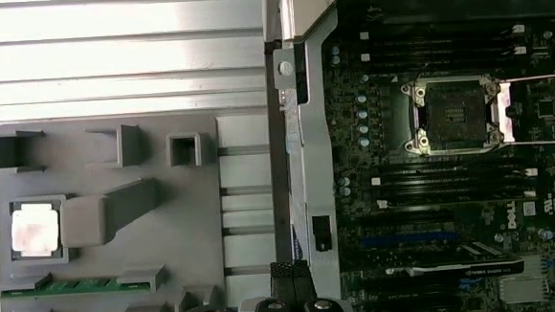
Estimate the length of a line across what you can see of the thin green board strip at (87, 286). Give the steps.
Actual size ≈ 13.3 cm
Endpoints: (2, 291), (148, 283)
Apparent size = √((148 - 2)² + (291 - 283)²) = 146 px
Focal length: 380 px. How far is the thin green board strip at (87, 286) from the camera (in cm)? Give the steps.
Distance = focal length × actual size / apparent size = 380 × 13.3 / 146 = 34.6 cm
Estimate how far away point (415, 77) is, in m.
0.365
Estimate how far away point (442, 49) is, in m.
0.365
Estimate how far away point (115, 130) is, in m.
0.347
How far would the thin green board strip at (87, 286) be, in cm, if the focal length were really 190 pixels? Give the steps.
Distance = focal length × actual size / apparent size = 190 × 13.3 / 146 = 17.3 cm
